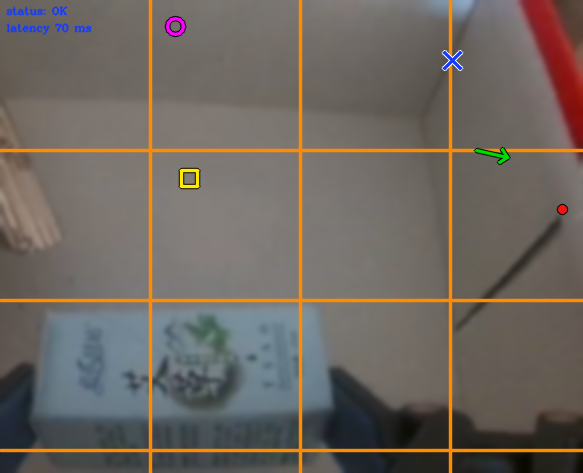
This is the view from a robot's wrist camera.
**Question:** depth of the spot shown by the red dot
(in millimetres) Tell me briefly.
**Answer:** Maybe 159 mm.

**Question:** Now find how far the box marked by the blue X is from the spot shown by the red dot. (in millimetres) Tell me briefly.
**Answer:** Roughly 100 mm.

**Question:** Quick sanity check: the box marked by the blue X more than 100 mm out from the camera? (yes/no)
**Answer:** Yes

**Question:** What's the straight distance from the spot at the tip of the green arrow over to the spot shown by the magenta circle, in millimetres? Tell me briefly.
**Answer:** approx 128 mm

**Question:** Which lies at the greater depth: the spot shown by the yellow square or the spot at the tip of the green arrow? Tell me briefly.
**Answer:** The spot shown by the yellow square, by depth.

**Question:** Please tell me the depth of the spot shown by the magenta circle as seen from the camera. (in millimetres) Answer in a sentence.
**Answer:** It's roughly 224 mm from the lens.

